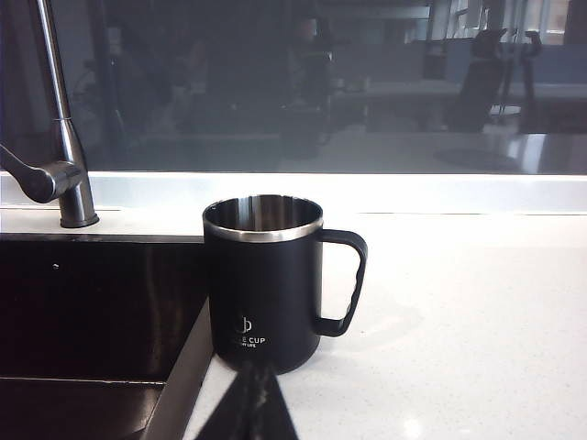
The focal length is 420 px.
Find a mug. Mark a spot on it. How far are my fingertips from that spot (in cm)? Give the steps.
Where the fingertips would meet: at (259, 381), depth ≈ 9.6 cm
Mug: at (263, 285), depth ≈ 25.6 cm
Forward = object depth - fingertip depth = 25.6 - 9.6 = 16.0 cm
Right of the fingertips ≈ -1.3 cm
Down from the fingertips ≈ 0.4 cm
Distance = √(forward² + right² + down²) = √(16.0² + (-1.3)² + 0.4²) = 16.1 cm
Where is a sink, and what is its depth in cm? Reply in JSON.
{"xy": [83, 313], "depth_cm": 53.0}
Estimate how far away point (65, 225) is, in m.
0.580
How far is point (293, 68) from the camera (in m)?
0.584
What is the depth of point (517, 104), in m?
0.598
